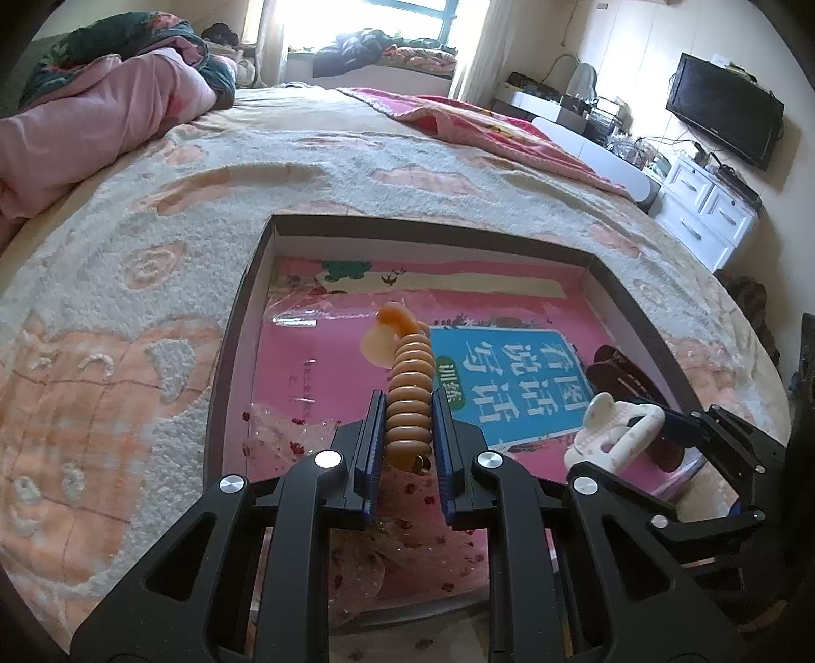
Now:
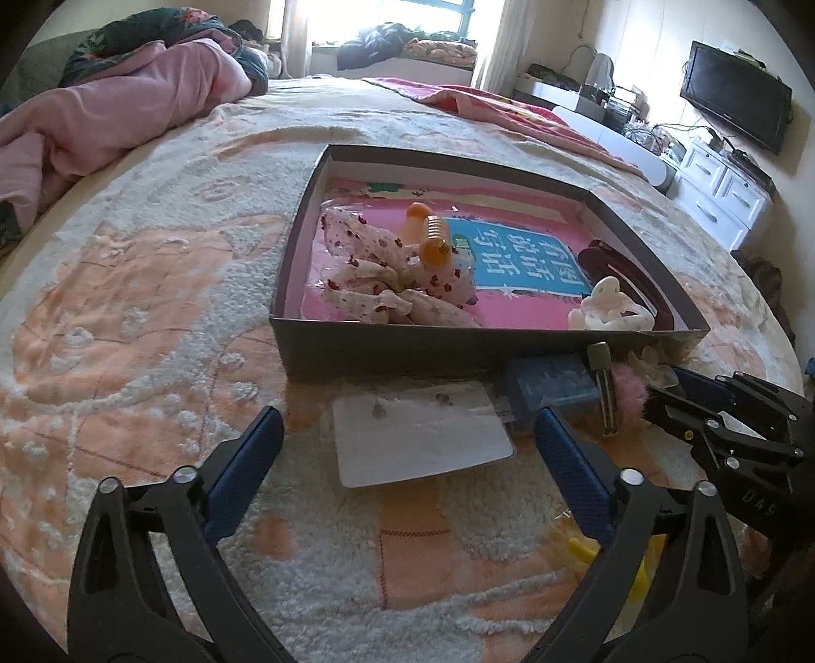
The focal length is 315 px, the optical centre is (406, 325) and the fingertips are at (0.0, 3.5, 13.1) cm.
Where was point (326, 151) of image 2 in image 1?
[270, 223]
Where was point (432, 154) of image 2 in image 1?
[407, 221]
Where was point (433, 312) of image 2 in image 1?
[409, 562]
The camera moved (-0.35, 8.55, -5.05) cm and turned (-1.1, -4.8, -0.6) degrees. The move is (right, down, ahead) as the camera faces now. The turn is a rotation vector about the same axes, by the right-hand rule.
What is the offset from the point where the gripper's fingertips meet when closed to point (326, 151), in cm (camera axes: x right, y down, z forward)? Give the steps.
Same point in image 1: (270, 223)
Lens distortion: too large to triangulate
Estimated depth ≈ 24.0 cm
Right of the camera ≈ -7.1 cm
Down from the camera ≈ -15.2 cm
From the fingertips = (right, down, depth) - fingertips = (-7.1, -15.2, 24.0) - (0.0, 3.5, 13.1) = (-7.1, -18.7, 10.9) cm
Between the fingers? no
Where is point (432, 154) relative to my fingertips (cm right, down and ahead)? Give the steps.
Same point in image 1: (407, 221)
Lens distortion: too large to triangulate
Estimated depth ≈ 27.6 cm
Right of the camera ≈ 2.5 cm
Down from the camera ≈ -16.7 cm
From the fingertips = (right, down, depth) - fingertips = (2.5, -16.7, 27.6) - (0.0, 3.5, 13.1) = (2.5, -20.2, 14.5) cm
Between the fingers? no
